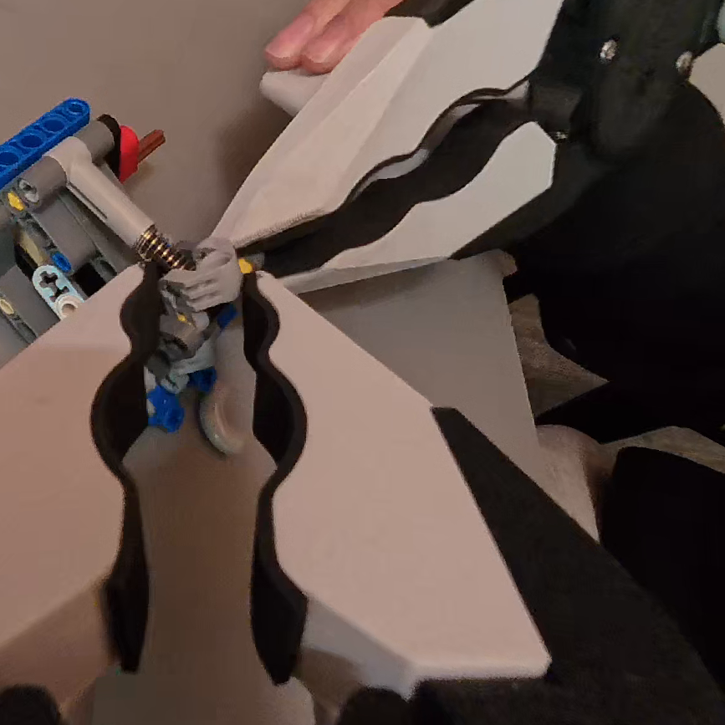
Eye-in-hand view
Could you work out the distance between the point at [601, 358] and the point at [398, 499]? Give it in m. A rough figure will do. 0.36
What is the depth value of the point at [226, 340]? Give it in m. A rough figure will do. 0.20
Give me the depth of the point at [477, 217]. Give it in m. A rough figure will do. 0.19
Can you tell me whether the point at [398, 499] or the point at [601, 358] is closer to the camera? point at [398, 499]
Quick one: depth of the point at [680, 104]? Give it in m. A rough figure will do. 0.31
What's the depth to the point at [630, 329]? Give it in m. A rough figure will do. 0.40
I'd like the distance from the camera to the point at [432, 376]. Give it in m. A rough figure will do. 0.27
